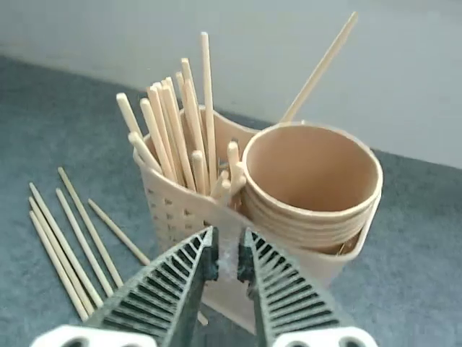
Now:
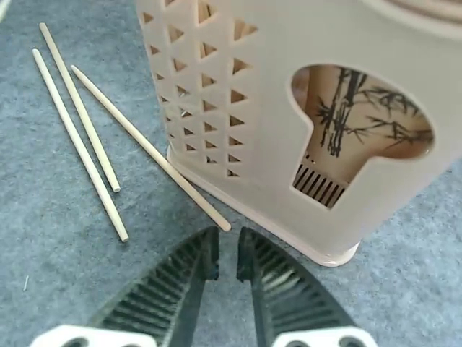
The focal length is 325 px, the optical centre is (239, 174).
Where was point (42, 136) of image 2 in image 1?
[68, 258]
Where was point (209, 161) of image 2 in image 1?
hidden
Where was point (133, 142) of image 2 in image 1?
[135, 259]
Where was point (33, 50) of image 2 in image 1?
[56, 190]
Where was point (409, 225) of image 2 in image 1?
hidden
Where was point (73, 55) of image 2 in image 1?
[88, 189]
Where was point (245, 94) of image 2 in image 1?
hidden
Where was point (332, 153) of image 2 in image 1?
hidden
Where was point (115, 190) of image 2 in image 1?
hidden
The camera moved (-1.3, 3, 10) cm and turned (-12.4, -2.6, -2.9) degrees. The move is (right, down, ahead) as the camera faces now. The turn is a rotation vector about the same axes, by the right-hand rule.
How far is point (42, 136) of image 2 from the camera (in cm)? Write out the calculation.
In image 1: (68, 258)
Lens distortion: small
Corrected for the turn = (68, 258) rotated by (12.4, 2.6, 2.9) degrees = (89, 177)
Shift in x = 89 − 42 = 47 px
Pixels from centre = 89 − 239 = -150 px
Depth = (focal length × move right − pixels from centre × move ahead) ÷ shift = (325 × (-1.3) − (-150) × 10) ÷ 47 = (-422.5 − (-1500)) ÷ 47 = 1077.5 ÷ 47 = 22.9 cm
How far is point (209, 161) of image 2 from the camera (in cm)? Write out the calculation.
In image 1: hidden, so can't triangulate
Estimated depth ≈ 19.6 cm
